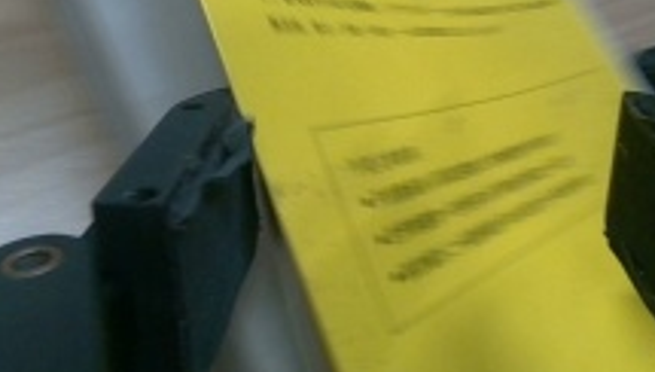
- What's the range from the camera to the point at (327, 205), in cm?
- 9.9 centimeters
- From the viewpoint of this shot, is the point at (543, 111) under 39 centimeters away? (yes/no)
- yes
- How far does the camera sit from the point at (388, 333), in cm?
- 9.5 centimeters
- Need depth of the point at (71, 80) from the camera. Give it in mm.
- 134 millimeters
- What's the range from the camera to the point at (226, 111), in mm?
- 96 millimeters
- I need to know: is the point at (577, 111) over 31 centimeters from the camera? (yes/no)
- no
